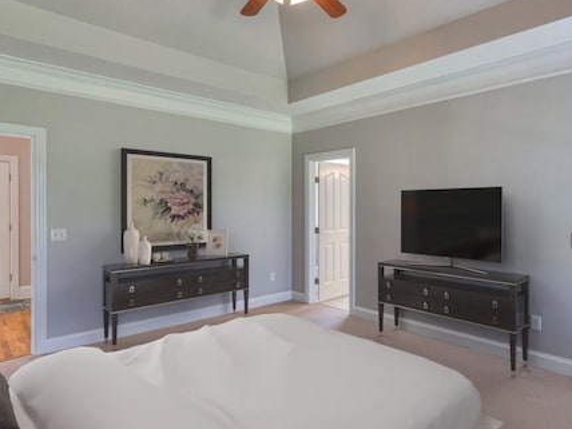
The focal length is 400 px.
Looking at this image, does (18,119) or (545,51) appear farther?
(18,119)

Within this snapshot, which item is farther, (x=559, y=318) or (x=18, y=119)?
(x=18, y=119)

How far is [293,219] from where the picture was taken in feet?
18.6

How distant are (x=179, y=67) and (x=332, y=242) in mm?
3047

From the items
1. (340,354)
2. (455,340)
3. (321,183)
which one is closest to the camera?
(340,354)

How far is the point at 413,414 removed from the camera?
1.48 meters

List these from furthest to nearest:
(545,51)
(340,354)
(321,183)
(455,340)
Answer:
(321,183)
(455,340)
(545,51)
(340,354)

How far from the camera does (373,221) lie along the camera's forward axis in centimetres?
456

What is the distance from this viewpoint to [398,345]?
12.4ft

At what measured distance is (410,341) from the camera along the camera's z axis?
3.87 meters

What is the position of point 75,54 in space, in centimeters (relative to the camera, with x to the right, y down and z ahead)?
(-170, -132, 346)

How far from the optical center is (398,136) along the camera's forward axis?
4.25 meters

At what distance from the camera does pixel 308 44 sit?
400 centimetres

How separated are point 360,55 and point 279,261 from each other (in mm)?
2933

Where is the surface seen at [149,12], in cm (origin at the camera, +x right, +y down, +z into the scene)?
(-114, -171, 350)

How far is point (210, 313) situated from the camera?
16.1 feet

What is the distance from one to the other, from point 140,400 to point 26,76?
3.41 meters

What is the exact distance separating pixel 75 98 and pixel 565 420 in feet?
15.7

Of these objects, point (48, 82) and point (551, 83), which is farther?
point (48, 82)

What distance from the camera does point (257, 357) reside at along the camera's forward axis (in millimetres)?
2000

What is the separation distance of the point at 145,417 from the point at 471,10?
3270mm

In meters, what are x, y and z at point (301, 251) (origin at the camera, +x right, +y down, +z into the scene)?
(0.24, 0.52, 5.53)

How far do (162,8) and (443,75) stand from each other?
2.55m
